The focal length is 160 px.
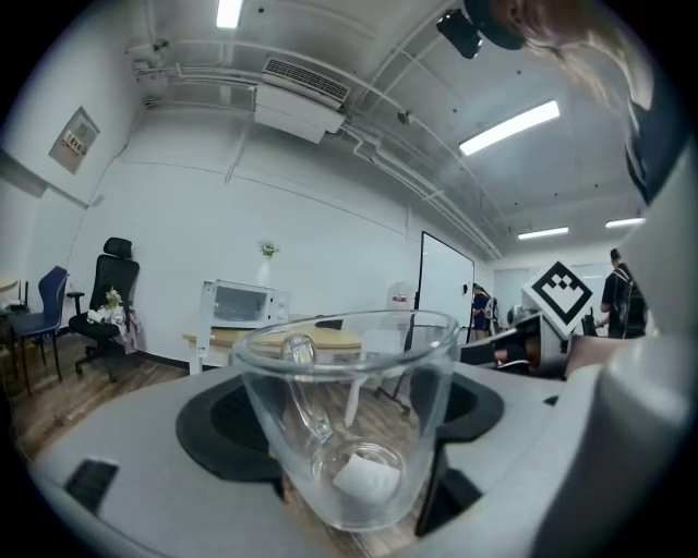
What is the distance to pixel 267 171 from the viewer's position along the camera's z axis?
169.8 cm

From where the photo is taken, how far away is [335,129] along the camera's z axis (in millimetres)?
1557

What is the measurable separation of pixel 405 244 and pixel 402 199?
2.818 ft

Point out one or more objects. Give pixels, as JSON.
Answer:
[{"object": "glass cup", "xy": [347, 414]}]

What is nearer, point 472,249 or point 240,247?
point 240,247

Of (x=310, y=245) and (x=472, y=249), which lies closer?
(x=310, y=245)

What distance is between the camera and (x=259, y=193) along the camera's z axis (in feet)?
5.407

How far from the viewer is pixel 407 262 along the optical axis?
104.41 inches

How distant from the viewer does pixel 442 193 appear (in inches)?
89.25

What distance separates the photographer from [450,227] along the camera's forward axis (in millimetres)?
3486

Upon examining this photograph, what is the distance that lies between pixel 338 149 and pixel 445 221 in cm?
276.7

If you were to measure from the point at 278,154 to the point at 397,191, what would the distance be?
2021 mm

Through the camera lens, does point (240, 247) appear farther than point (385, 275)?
No

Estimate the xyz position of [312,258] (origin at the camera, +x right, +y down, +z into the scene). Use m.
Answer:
(-0.423, -0.235, 1.911)

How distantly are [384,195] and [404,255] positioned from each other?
1053mm

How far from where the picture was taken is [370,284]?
226.6 centimetres

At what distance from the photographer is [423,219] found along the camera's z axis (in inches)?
116.83

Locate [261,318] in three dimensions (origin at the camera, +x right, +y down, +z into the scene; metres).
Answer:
(-0.527, 0.244, 0.916)
